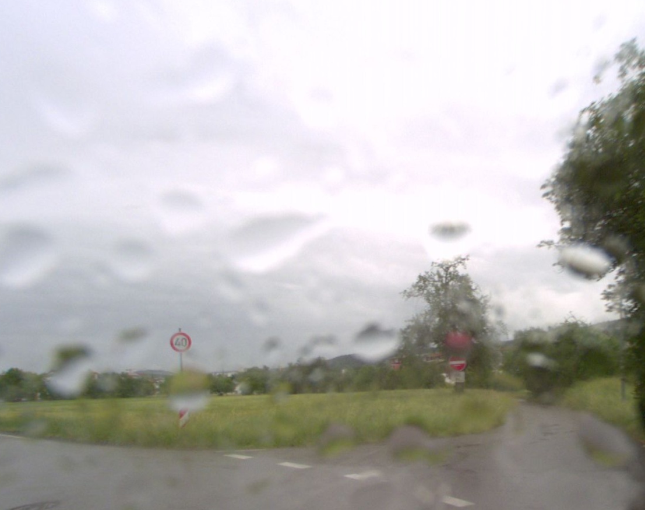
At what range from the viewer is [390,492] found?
764 cm

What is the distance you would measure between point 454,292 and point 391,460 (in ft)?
93.9

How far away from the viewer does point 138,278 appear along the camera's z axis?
17.6 meters

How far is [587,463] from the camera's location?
898 centimetres

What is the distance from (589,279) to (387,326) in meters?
8.61

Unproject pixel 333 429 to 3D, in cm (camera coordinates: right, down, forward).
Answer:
(30, 499, 1625)

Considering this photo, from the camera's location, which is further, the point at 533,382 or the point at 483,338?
the point at 533,382

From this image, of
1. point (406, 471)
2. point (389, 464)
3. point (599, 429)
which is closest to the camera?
point (406, 471)

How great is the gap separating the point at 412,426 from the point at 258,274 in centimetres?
655

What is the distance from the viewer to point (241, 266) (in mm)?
18208

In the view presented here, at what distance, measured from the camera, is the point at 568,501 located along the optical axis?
242 inches

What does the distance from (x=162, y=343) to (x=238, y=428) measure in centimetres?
349

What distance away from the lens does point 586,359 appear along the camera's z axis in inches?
1311

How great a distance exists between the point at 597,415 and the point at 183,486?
51.0 feet

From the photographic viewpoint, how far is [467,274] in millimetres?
39066

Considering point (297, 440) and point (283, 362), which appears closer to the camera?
point (297, 440)

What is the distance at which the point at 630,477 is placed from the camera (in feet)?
24.3

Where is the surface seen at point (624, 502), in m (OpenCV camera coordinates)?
(3.66, 2.89, 5.93)

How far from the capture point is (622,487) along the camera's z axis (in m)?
6.80

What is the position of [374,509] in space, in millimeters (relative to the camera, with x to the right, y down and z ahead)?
(624, 3150, 6722)

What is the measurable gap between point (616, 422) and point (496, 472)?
8647 mm

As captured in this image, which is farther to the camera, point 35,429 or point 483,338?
point 483,338

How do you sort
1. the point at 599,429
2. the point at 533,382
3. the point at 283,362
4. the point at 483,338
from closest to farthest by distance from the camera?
the point at 599,429
the point at 283,362
the point at 483,338
the point at 533,382
